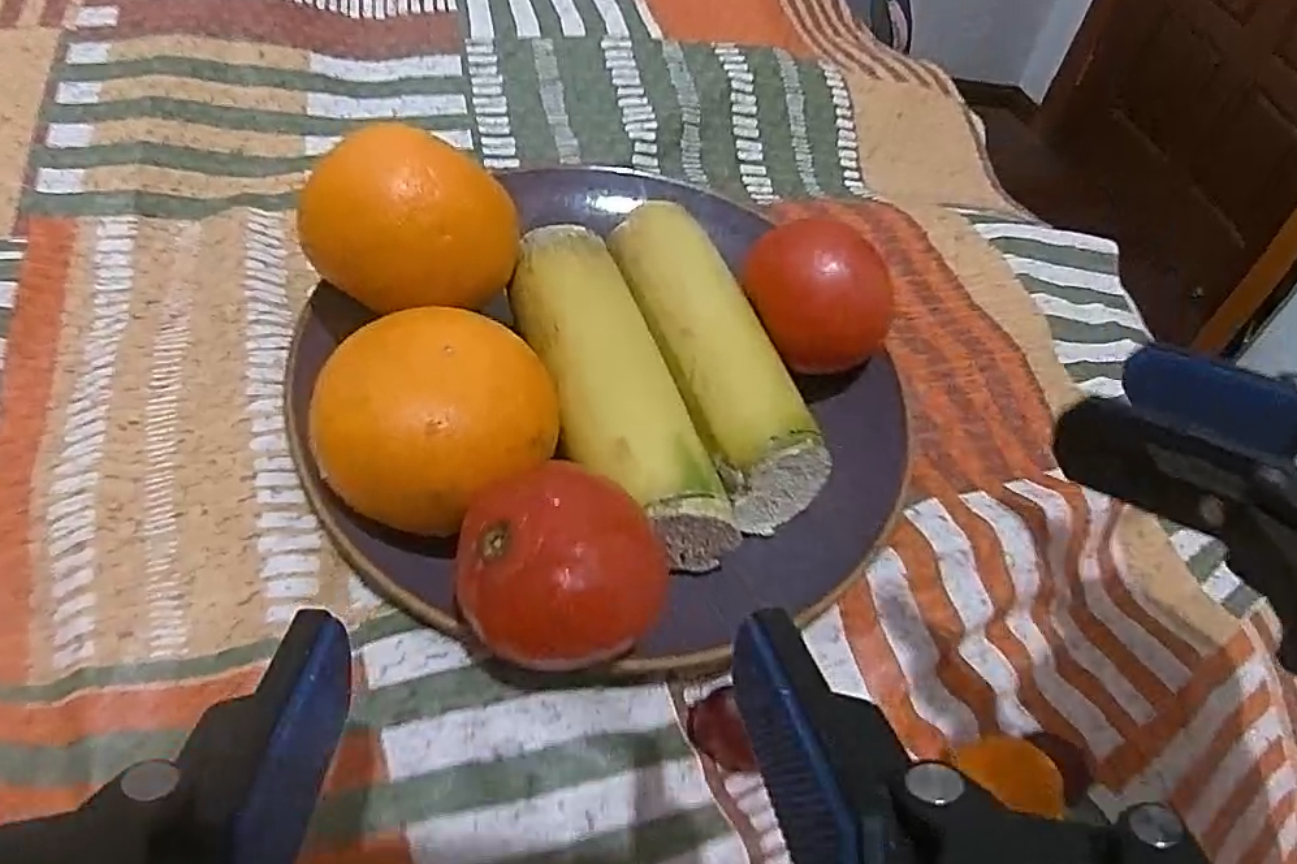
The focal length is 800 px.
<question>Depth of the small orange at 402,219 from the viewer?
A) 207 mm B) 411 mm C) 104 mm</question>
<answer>A)</answer>
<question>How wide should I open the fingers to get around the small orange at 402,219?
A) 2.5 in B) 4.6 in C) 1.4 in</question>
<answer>A)</answer>
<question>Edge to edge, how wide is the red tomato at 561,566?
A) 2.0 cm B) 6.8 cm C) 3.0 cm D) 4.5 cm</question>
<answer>D)</answer>
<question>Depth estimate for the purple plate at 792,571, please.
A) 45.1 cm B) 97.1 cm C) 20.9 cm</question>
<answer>C)</answer>
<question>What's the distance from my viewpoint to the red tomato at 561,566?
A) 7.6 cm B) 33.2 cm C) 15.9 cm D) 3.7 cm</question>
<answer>C)</answer>
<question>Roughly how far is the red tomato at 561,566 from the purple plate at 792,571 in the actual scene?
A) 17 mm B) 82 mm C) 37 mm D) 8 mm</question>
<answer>B)</answer>
